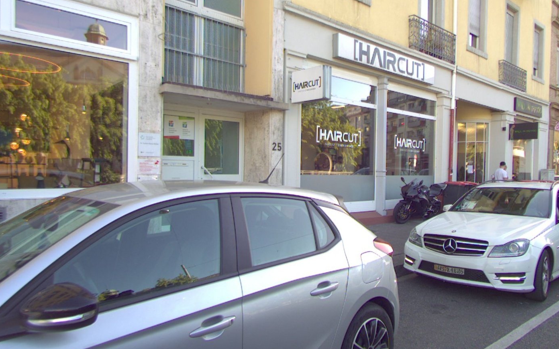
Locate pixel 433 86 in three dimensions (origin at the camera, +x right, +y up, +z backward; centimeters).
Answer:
(451, 247, -1150)

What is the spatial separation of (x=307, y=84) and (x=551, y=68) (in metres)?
15.8

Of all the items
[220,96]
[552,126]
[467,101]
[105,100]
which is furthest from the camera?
[552,126]

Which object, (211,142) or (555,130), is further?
(555,130)

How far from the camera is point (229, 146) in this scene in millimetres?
8881

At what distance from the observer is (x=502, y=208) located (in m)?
5.85

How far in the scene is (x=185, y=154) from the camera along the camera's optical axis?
7500mm

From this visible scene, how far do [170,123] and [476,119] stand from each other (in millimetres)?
12322

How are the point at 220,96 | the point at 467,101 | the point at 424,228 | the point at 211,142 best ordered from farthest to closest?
the point at 467,101, the point at 211,142, the point at 220,96, the point at 424,228

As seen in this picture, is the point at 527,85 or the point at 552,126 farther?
the point at 552,126

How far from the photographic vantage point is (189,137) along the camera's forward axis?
25.0ft

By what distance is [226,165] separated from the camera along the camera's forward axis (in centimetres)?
894

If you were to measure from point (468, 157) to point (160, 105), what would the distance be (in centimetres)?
1501

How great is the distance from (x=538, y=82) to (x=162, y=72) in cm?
1666

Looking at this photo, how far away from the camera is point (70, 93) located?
973 cm

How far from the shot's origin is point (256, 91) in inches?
314

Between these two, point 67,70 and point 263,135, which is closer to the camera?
point 263,135

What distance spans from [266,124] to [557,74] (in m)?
17.3

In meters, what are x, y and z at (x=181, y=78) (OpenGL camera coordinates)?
(-1.80, 1.71, -7.40)

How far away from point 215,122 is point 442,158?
6965 mm

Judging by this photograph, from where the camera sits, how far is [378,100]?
10058mm

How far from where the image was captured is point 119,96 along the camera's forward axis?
685 cm

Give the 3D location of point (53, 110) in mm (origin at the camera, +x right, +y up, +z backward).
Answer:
(-6324, 1745, -11359)
